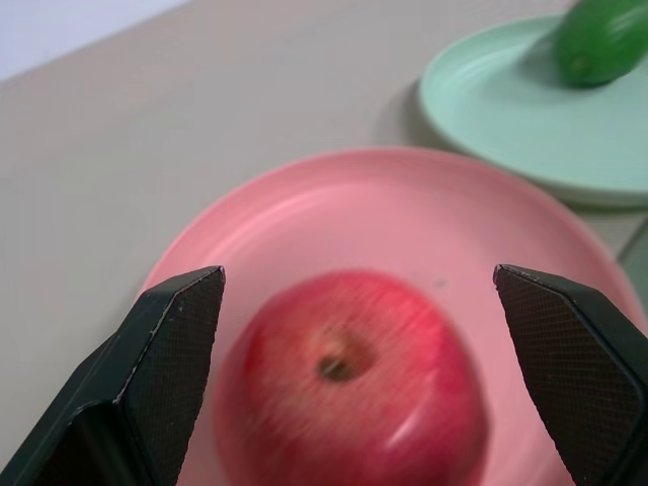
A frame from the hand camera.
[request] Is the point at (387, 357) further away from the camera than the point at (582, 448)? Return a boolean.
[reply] True
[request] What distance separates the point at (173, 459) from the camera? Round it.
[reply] 3 inches
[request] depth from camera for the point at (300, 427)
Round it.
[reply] 3 inches
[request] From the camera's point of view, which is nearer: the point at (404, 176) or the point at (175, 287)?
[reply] The point at (175, 287)
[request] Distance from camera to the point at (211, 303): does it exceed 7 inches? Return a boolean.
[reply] False
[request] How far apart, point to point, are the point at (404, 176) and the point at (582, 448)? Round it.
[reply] 6 inches
